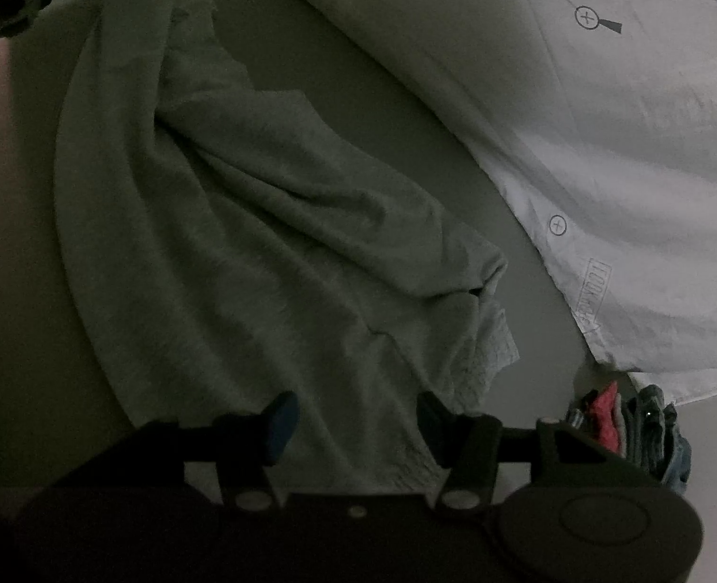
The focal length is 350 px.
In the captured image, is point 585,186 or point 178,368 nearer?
point 178,368

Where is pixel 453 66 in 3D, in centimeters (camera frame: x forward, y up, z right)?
(40.3, 31.5, 13.0)

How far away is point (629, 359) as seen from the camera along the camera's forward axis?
0.478 metres

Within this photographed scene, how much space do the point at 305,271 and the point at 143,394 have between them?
0.141 meters

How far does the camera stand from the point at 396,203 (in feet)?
1.092

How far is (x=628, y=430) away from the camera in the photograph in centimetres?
36.2

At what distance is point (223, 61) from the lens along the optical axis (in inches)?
10.47

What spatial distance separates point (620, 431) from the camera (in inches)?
14.35

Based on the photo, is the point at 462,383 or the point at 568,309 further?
the point at 568,309

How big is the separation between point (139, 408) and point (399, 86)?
1.573 ft

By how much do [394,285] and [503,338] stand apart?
14.6 cm

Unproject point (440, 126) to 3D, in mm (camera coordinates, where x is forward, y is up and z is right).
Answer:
(441, 230, 112)

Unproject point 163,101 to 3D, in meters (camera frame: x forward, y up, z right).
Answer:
(0.230, 0.161, -0.162)

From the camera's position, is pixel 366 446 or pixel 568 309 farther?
pixel 568 309

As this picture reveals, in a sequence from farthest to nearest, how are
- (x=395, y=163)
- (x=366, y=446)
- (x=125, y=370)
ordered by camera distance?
(x=395, y=163)
(x=366, y=446)
(x=125, y=370)

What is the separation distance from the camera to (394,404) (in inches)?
10.19

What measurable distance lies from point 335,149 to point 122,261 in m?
0.210

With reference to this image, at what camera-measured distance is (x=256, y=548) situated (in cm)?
4.0

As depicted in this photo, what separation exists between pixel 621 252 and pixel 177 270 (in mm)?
542

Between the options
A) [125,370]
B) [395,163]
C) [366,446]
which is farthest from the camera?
[395,163]

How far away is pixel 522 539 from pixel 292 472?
19.4 centimetres

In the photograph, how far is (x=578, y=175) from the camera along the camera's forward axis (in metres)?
0.393

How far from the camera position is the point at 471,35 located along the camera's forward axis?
13.91 inches
